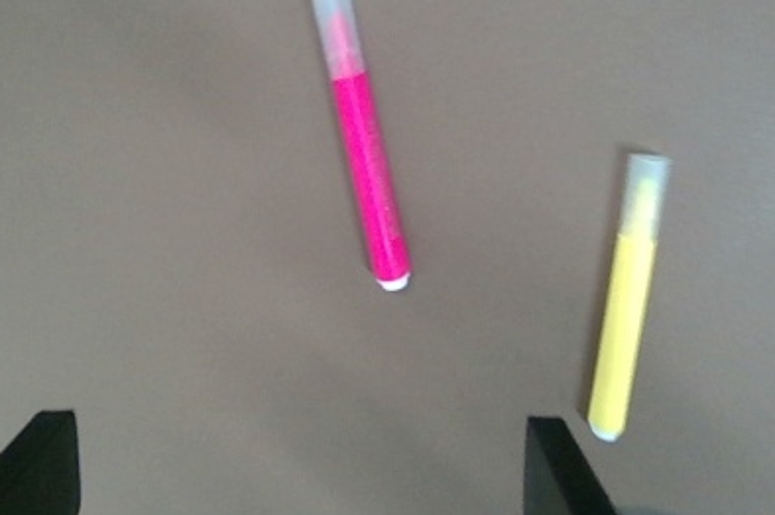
If this shot were printed on clear film and looked at from the back, would the magenta-pink pen at pixel [335, 8] appear on the left or right of the yellow pen at pixel [650, 170]?
Right
Suppose the image were accidentally flipped horizontally. Would the yellow pen at pixel [650, 170] then show up to the right or left of the magenta-pink pen at pixel [335, 8]?
Left
